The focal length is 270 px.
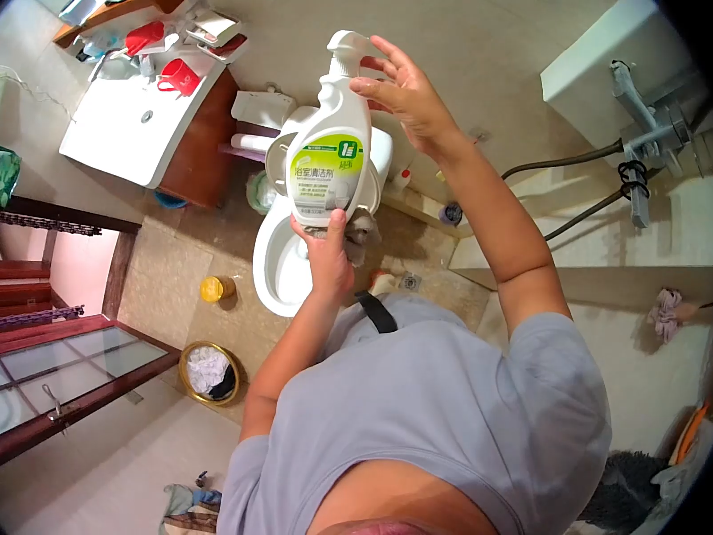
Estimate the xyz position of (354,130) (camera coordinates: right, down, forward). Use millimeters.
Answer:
(1, -154, 279)

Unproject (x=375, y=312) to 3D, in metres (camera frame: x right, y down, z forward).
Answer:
(0.030, 0.072, 0.433)

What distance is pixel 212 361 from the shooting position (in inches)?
49.19

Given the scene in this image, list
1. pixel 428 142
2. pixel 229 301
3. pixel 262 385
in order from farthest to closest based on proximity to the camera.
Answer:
pixel 229 301 > pixel 262 385 > pixel 428 142

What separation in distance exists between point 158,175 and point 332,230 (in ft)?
1.943

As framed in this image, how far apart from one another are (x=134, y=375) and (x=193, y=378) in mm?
429

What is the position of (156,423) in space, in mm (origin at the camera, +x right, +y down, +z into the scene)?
(-990, 796, 928)

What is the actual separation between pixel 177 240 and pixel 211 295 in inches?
19.04

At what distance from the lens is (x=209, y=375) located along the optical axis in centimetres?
126.1

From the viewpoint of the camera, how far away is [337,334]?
441mm

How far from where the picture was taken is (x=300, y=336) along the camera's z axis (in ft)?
1.190

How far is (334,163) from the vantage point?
30.4 cm

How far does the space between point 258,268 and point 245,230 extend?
52.3cm

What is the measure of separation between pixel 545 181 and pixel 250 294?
1.398 metres

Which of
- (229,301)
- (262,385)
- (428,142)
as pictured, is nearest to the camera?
(428,142)

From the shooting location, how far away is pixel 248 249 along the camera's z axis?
1.420 m

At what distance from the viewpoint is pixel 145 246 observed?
131.1 cm

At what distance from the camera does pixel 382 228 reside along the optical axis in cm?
136.2

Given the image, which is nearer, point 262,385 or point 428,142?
point 428,142

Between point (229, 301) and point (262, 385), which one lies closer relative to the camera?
point (262, 385)

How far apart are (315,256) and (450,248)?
1.182 meters

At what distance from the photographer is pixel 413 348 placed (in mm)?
268
